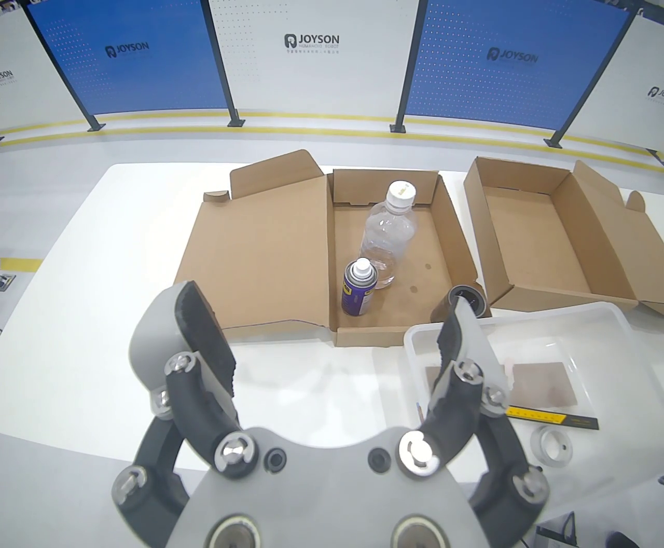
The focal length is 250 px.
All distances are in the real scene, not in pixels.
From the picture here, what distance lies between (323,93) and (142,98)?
5.477 feet

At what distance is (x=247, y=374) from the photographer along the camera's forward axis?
352mm

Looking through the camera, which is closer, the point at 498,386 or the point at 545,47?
the point at 498,386

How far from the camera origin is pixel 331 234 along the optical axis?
16.92 inches

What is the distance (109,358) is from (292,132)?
7.665 feet

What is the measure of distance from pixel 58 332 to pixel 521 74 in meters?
2.951

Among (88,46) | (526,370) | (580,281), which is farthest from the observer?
(88,46)

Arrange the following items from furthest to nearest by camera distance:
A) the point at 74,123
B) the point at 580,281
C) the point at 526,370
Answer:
the point at 74,123 → the point at 580,281 → the point at 526,370

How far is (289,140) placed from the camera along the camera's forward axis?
211.5cm

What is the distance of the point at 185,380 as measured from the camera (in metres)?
0.079

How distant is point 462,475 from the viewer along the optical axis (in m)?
0.290

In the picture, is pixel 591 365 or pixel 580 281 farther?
pixel 580 281

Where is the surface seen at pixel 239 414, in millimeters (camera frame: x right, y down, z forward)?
(-116, 173, 326)

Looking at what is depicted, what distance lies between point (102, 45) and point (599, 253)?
323.8cm

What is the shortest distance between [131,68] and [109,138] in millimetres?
674

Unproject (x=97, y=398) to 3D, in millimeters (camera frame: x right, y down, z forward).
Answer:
(-329, 162, 333)

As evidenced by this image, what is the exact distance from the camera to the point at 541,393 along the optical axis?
33.5 cm

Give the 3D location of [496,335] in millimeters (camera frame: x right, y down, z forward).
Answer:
(250, 74, 360)

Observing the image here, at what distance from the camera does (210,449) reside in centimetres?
6.4

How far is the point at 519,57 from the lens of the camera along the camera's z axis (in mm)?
1672

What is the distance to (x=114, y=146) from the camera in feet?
7.014

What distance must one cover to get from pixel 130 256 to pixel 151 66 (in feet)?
8.244

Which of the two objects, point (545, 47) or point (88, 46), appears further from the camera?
point (88, 46)
